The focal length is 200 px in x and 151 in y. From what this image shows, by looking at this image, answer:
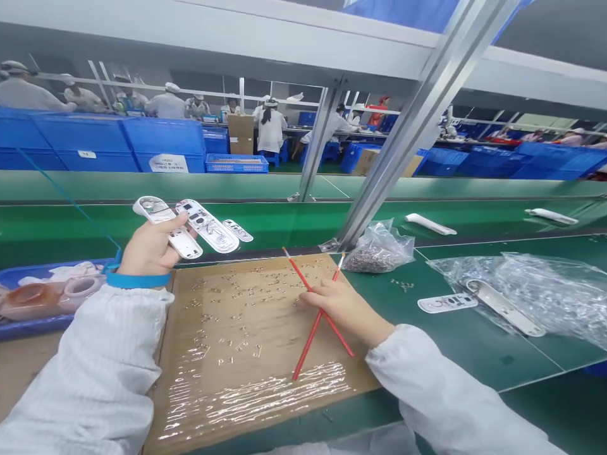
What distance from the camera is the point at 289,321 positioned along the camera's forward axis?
13.69 inches

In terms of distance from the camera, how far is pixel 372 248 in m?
0.471

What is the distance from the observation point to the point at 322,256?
1.697ft

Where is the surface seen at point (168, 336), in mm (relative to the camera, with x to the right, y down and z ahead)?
(-213, 229, 284)

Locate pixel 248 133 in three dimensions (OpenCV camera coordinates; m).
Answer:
(-0.784, -1.750, 2.654)

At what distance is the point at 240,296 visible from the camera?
36.9 centimetres

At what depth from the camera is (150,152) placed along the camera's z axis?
1478 mm

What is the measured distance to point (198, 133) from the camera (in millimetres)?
1538

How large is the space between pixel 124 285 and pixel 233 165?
1.898 metres

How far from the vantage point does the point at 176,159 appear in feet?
5.157

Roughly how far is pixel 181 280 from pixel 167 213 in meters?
0.204

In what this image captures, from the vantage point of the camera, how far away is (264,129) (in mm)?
3158

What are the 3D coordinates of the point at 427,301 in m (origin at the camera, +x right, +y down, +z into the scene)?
(0.257, 0.209, 0.458)

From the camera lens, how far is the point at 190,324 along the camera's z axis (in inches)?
12.03
